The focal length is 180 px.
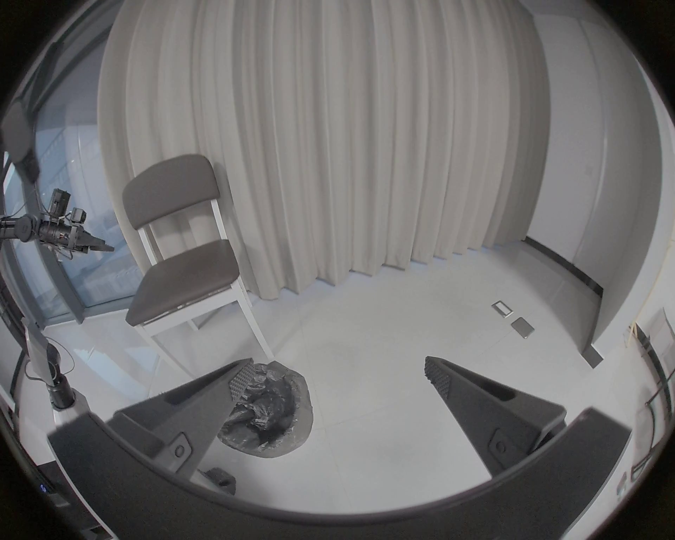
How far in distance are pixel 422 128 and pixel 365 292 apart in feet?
3.053

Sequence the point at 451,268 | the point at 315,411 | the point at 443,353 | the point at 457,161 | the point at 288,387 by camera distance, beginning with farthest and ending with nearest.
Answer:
the point at 451,268, the point at 457,161, the point at 443,353, the point at 315,411, the point at 288,387

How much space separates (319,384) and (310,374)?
0.056m

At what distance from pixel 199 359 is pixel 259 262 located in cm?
55.9

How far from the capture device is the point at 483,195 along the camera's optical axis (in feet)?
3.438

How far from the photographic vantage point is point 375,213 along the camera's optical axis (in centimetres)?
90.7

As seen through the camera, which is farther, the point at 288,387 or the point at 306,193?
the point at 306,193

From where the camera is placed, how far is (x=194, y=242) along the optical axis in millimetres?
759

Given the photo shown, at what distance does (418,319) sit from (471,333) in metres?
0.282

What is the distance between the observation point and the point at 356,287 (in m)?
1.084

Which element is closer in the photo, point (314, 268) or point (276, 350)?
point (276, 350)

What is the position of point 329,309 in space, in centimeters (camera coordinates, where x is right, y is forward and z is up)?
(-4.0, 94.7, -20.3)

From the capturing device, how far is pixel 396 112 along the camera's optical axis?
2.137 feet

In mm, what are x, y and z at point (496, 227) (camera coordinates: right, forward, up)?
(1413, 1260, 388)

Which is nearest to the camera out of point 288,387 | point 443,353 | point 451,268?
point 288,387

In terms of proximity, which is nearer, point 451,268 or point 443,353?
point 443,353

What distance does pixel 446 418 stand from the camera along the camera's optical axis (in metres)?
0.461

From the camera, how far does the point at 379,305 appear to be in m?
0.951

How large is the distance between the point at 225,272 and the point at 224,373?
483 mm

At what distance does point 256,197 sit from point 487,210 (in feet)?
5.276

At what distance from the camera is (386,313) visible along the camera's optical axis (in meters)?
0.902

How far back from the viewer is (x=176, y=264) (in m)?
0.536

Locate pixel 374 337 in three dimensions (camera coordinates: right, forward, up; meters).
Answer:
(0.172, 0.788, -0.301)
